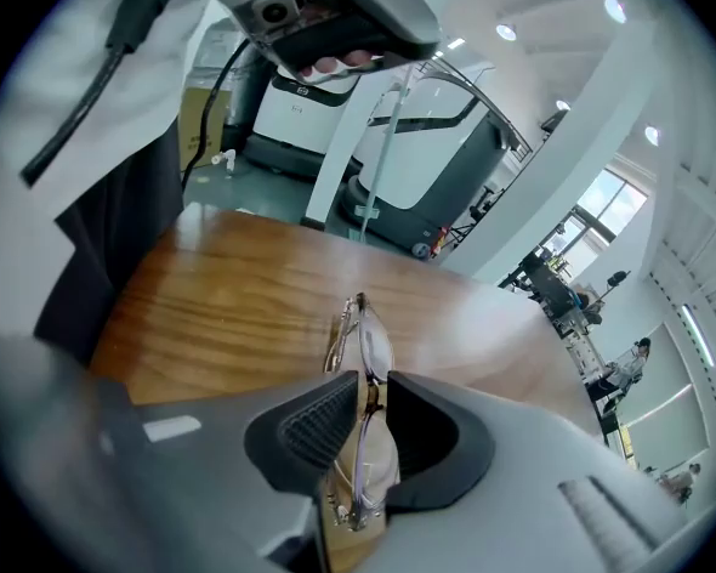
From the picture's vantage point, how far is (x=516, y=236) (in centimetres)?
65.9

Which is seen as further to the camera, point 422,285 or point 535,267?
point 535,267

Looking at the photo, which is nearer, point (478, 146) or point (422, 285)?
point (422, 285)

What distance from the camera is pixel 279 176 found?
1.170 meters

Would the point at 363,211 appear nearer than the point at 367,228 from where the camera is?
Yes

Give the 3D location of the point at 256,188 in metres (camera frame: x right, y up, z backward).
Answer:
(-0.632, 0.595, -0.981)

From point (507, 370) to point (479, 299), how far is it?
0.139 metres

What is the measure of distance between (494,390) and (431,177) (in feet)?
3.474

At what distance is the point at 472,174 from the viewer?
841mm

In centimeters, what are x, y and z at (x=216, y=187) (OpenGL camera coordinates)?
(-82.8, 56.2, -84.7)

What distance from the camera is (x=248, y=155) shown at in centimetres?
106.3

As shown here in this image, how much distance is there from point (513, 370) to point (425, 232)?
3.480ft

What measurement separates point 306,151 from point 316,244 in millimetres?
1320

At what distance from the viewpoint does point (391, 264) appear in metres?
0.240

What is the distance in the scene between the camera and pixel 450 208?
100.0 centimetres

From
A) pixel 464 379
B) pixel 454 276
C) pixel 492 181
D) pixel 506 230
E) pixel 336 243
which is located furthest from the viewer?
pixel 492 181

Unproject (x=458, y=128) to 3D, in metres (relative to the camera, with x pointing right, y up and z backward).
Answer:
(0.506, 0.827, -0.685)

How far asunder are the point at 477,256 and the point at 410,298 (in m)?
0.867

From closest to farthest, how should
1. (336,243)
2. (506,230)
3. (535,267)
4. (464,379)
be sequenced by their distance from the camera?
1. (464,379)
2. (336,243)
3. (506,230)
4. (535,267)

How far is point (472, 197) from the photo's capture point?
940mm

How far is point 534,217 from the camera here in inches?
22.73

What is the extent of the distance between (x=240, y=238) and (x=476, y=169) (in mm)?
1202

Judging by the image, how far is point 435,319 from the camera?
8.13 inches
